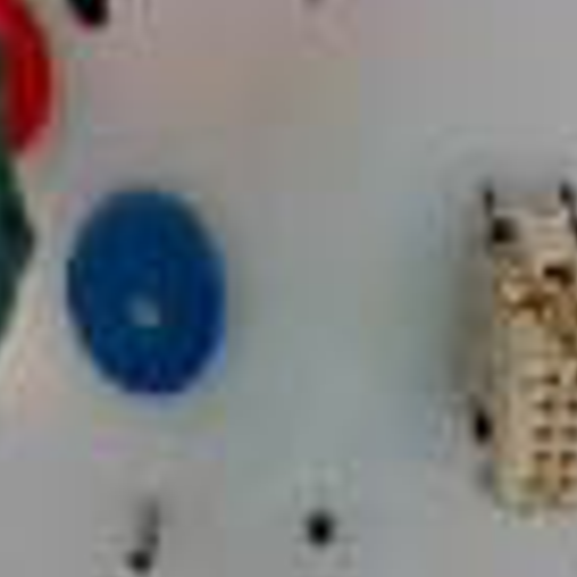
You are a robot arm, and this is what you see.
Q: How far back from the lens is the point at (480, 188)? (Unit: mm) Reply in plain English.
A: The point at (480, 188) appears at a camera distance of 277 millimeters.
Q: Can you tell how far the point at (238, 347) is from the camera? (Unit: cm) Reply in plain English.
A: In this image, the depth of the point at (238, 347) is roughly 31.9 centimeters.
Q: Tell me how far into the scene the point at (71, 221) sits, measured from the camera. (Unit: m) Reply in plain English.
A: The point at (71, 221) sits 0.315 meters from the camera.
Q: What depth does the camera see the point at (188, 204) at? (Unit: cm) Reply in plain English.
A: In camera coordinates, the point at (188, 204) has a depth of 30.6 centimeters.
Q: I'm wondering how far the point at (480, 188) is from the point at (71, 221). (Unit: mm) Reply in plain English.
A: A straight line from the point at (71, 221) to the point at (480, 188) would be 203 millimeters long.
